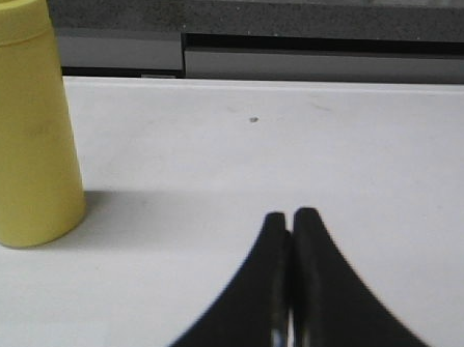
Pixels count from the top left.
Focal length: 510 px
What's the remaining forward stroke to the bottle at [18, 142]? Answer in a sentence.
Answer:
Along the gripper's pointing direction, the bottle at [18, 142] lies ahead of the fingertips by 18.3 centimeters.
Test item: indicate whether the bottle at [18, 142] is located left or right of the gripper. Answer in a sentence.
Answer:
To reach the bottle at [18, 142], the hand has to go left.
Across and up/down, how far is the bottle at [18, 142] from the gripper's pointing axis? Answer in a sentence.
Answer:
The in-plane displacement from the gripper axis to the bottle at [18, 142] amounts to 16.7 centimeters left and 5.5 centimeters down.
